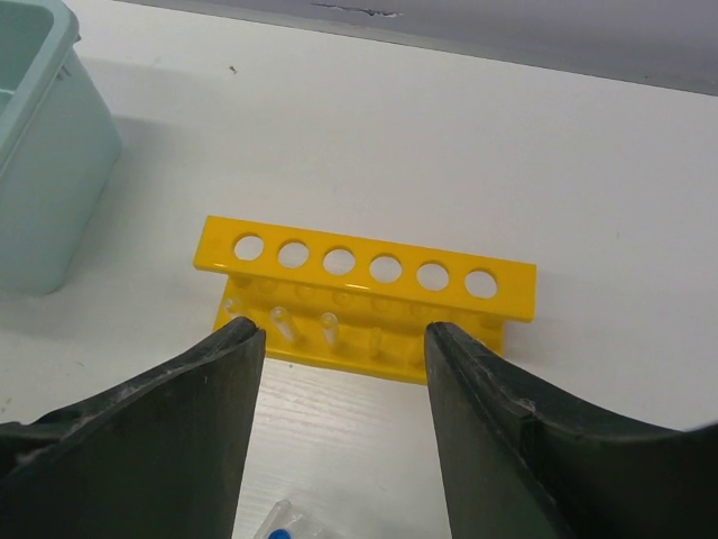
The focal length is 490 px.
How far away does the spot at pixel (671, 363) sit from the point where this was shot?
Answer:
About 15.3 inches
How far away does the spot at pixel (516, 245) sit from the point where this was shot?
Answer:
About 16.8 inches
How far away does the spot at pixel (48, 265) sit from the point where this was shot?
Answer:
About 15.3 inches
How far away does the spot at pixel (250, 263) sit from the point where this was shot?
Answer:
About 12.8 inches
How far away does the spot at pixel (193, 383) sit from the point where this was shot?
Answer:
About 3.6 inches
How far away does the spot at pixel (677, 92) sit from the point where this was shot?
Answer:
About 19.3 inches
Please estimate how far the spot at pixel (677, 92) lies from the spot at pixel (472, 184).
Answer:
About 9.5 inches
How much is the distance from the spot at pixel (671, 363) to the spot at pixel (250, 263)?
Answer:
About 13.3 inches
